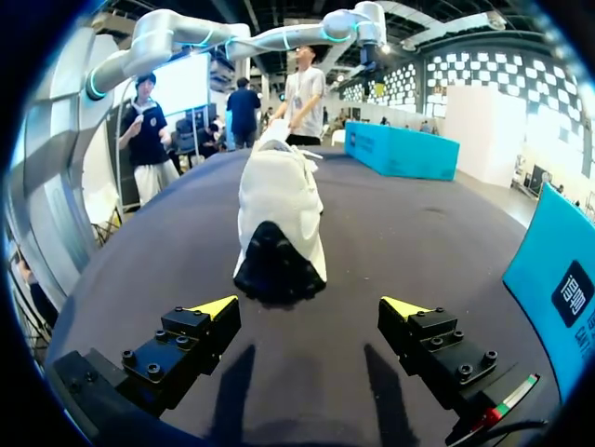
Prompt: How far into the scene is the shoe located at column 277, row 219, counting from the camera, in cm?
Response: The shoe located at column 277, row 219 sits about 13.4 cm away.

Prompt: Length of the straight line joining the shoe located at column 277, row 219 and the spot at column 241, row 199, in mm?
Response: 33 mm or so.

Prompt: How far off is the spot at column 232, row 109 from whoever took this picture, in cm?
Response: That's 233.2 cm.

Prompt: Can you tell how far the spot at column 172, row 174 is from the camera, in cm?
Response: That's 143.0 cm.

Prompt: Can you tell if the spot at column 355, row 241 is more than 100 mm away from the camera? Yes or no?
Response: Yes

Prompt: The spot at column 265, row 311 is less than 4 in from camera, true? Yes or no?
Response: No

